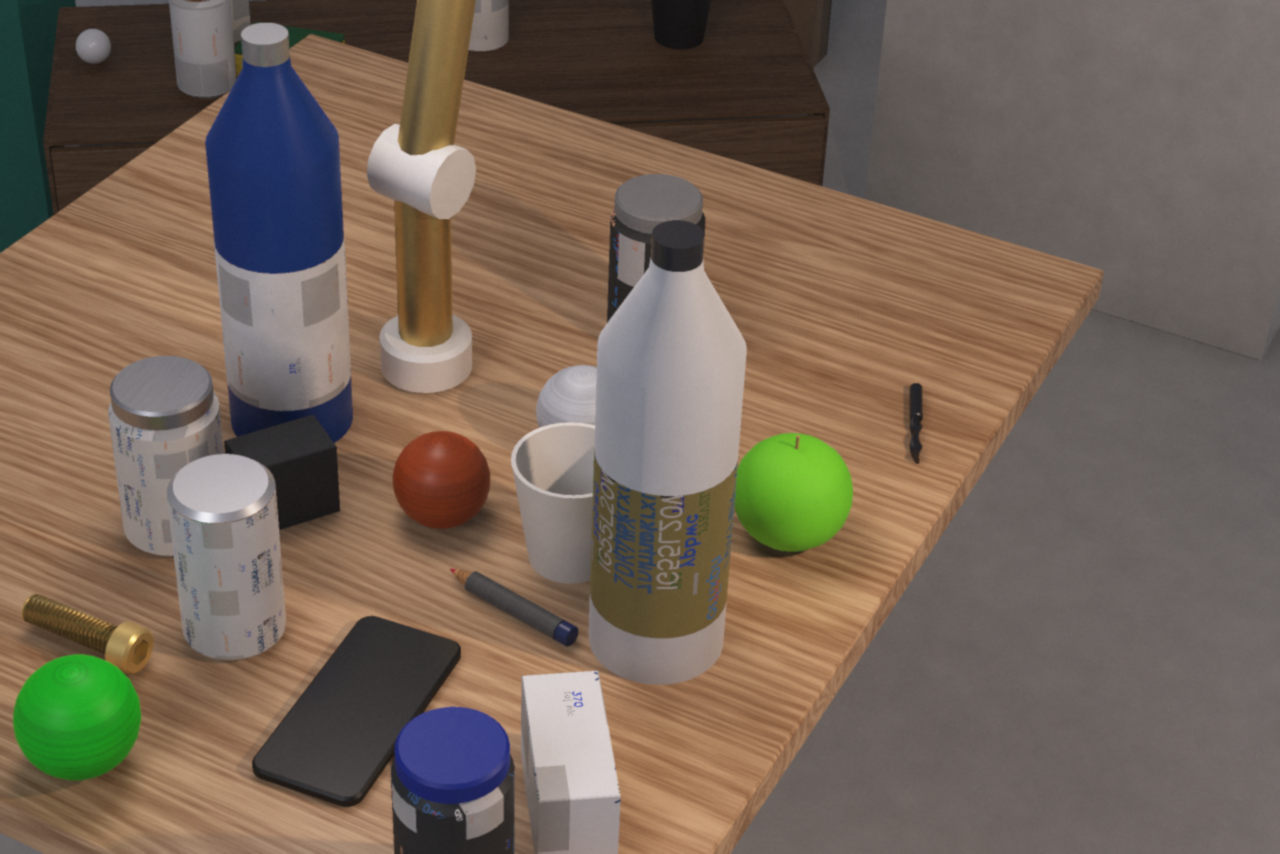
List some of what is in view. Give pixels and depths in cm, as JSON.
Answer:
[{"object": "phone", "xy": [356, 711], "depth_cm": 140.2}, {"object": "jar", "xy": [453, 785], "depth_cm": 120.4}]

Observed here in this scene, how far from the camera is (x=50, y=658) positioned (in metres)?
1.441

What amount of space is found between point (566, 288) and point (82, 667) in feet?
1.940

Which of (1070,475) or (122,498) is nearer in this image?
(122,498)

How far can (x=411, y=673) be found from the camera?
4.692 ft

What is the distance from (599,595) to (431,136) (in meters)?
0.357

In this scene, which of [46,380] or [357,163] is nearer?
[46,380]

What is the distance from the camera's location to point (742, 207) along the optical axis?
1899 millimetres

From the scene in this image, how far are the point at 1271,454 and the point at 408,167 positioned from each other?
183.1 cm

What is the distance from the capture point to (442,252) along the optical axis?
1.621 m

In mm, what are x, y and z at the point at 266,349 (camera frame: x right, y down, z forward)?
(-256, -53, 1557)

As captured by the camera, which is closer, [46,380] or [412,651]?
[412,651]

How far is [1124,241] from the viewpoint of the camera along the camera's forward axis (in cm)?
324.7

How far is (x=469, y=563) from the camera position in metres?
1.528

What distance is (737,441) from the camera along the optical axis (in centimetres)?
136.1

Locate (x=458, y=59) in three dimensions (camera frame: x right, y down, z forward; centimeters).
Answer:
(-12.4, -25.1, 154.7)

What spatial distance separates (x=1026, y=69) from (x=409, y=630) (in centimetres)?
195.1

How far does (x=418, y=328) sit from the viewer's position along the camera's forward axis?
1654mm
